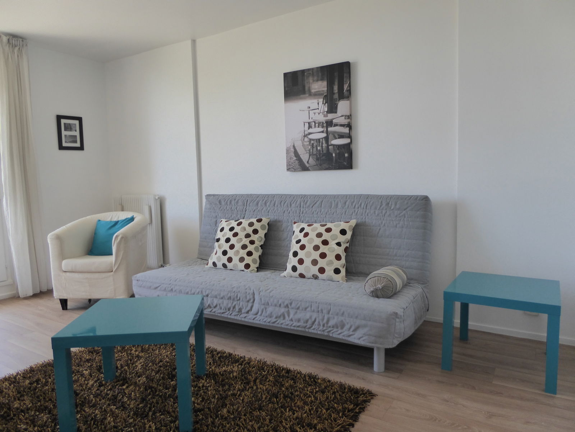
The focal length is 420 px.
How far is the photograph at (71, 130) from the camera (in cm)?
450.8
